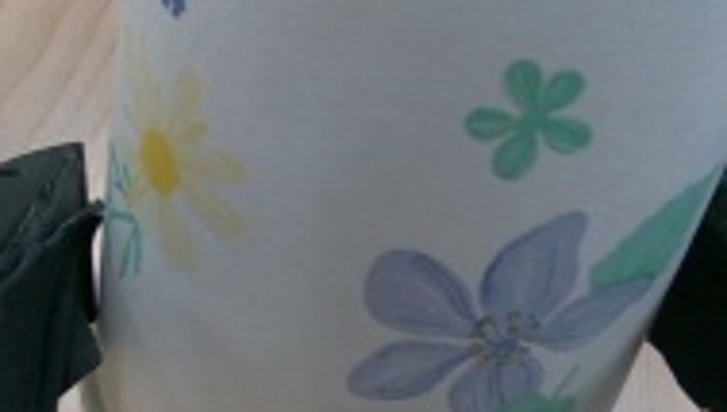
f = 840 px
The cup at pixel (436,113) appears at a camera distance of 2.4 inches.
The spot at pixel (17,263) appears at a camera distance of 2.9 inches.
The spot at pixel (186,221) appears at a camera distance of 2.8 inches.
The spot at pixel (225,383) appears at a camera distance of 3.1 inches.
